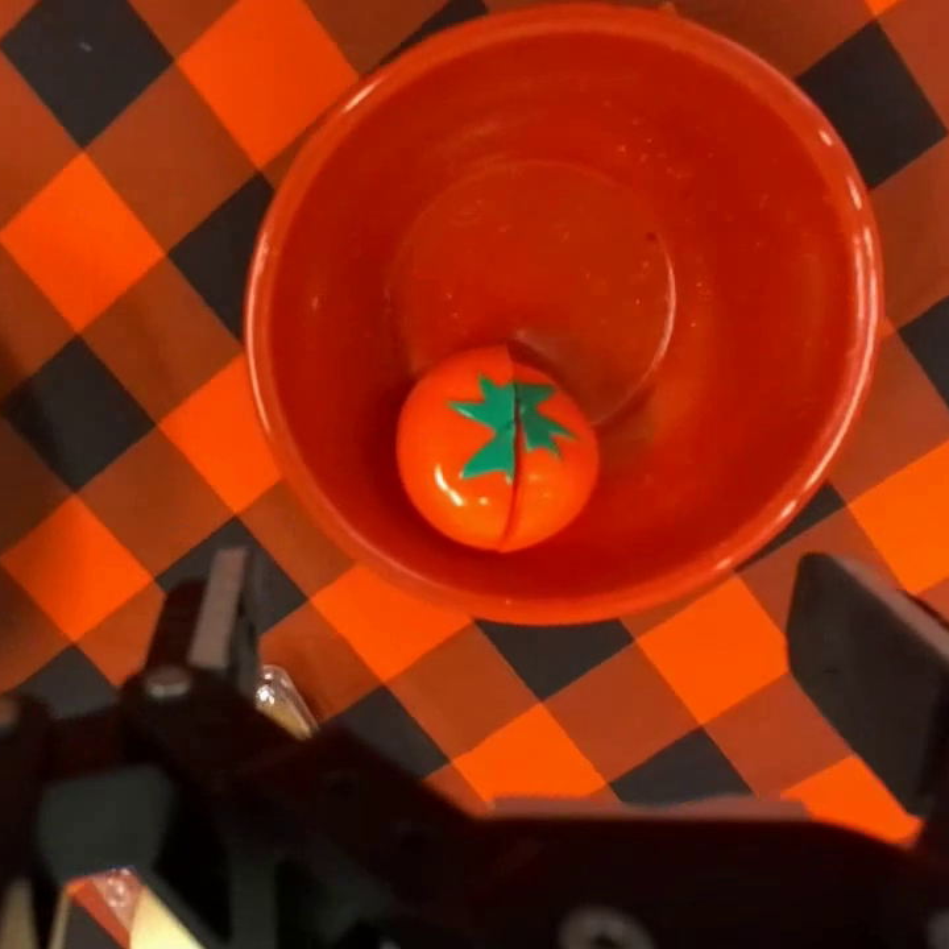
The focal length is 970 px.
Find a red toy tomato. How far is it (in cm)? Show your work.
Position in the image: (498, 459)
Opposite edges: (420, 381), (565, 525)
Apparent span = √((565 − 420)² + (525 − 381)²) = 204 px
Actual span ≈ 5.9 cm
Depth = focal length × actual span / apparent span = 970 × 5.9 / 204 = 28.1 cm
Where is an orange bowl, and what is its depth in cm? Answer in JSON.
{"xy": [575, 193], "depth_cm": 29.4}
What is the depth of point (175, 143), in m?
0.30
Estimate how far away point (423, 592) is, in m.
0.28
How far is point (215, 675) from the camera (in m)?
0.12
